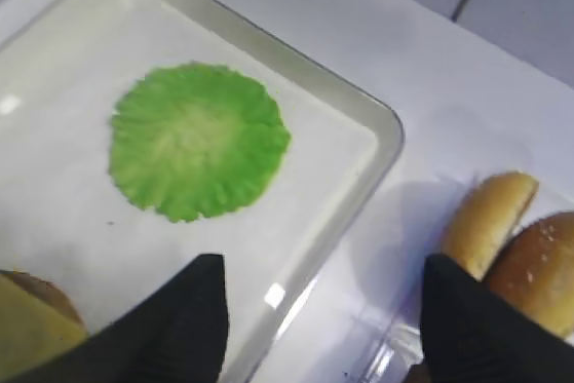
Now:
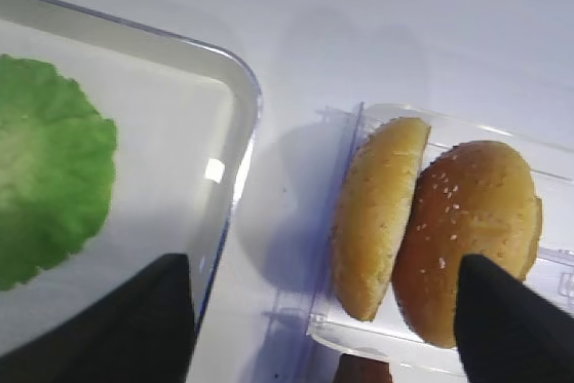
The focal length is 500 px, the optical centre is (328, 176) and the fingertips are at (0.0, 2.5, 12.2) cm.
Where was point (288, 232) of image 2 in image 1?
[388, 258]
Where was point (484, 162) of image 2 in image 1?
out of view
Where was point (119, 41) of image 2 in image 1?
[315, 84]
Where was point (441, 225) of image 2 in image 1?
[534, 251]
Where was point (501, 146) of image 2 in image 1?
out of view
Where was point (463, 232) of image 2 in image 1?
[553, 256]
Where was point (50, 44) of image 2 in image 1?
[269, 74]
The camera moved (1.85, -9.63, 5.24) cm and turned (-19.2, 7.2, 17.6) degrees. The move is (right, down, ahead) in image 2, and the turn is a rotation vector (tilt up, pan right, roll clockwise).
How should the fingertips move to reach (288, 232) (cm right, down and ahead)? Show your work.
In image 1: (388, 258)
Lens distortion: small
With the camera's turn undone = (388, 258) rotated by (19.2, -7.2, -17.6) degrees = (322, 79)
Parallax in y = 79 − 232 = -153 px
Pixels from centre = 79 − 176 = -97 px
Depth = (focal length × move down − pixels from centre × move ahead) ÷ parallax = (500 × (-9.63) − (-97) × 5.24) ÷ (-153) = (-4815 − (-508.28)) ÷ (-153) = -4306.72 ÷ (-153) = 28.1 cm
Right of the camera = (x − centre x) × depth ÷ focal length = (288 − 328) × 28.1 ÷ 500 = -2.2 cm
Down from the camera = (y − centre y) × depth ÷ focal length = (232 − 176) × 28.1 ÷ 500 = 3.1 cm
From the fingertips = (right, down, depth) − fingertips = (-2.2, 3.1, 28.1) − (0.0, 2.5, 12.2) = (-2.2, 0.6, 15.9) cm
Would the fingertips close on that exact spot? no
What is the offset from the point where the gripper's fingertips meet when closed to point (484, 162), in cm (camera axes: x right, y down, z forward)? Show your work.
In image 1: out of view, so can't triangulate
Depth ≈ 20.9 cm
Right of the camera = (x − centre x) × depth ÷ focal length = (484 − 328) × 20.9 ÷ 500 = 6.5 cm
Down from the camera = (y − centre y) × depth ÷ focal length = (162 − 176) × 20.9 ÷ 500 = -0.6 cm
From the fingertips = (right, down, depth) − fingertips = (6.5, -0.6, 20.9) − (0.0, 2.5, 12.2) = (6.5, -3.1, 8.7) cm
Would the fingertips close on that exact spot? no
